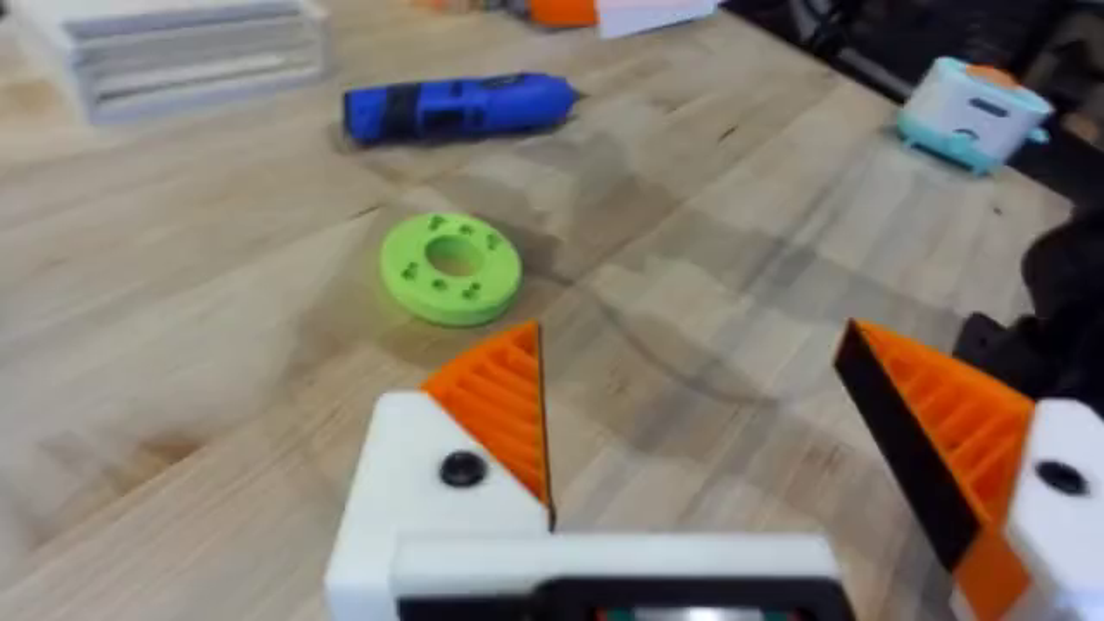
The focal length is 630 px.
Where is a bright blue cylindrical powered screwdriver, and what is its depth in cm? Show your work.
Position in the image: (459, 106)
Endpoints: (457, 80), (462, 138)
Apparent size = √((462 - 457)² + (138 - 80)²) = 58 px
Physical size ≈ 4.5 cm
Depth = focal length · physical size / apparent size = 630 · 4.5 / 58 = 48.9 cm
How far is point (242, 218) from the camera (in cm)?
39.9
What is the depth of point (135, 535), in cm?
26.5
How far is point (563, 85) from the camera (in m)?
0.543
